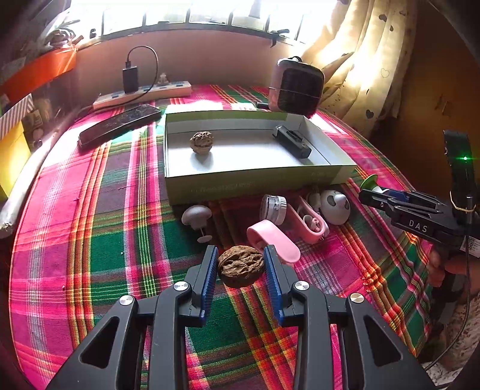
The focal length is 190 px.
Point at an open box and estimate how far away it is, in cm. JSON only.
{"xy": [209, 179], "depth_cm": 15.6}
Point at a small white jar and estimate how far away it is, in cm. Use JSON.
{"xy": [273, 208], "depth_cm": 15.6}
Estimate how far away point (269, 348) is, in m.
0.101
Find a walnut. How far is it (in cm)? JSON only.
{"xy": [240, 265], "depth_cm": 10.3}
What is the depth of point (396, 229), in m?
0.199
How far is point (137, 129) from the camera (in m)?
0.257
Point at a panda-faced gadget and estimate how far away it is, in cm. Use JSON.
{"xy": [334, 206], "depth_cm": 18.0}
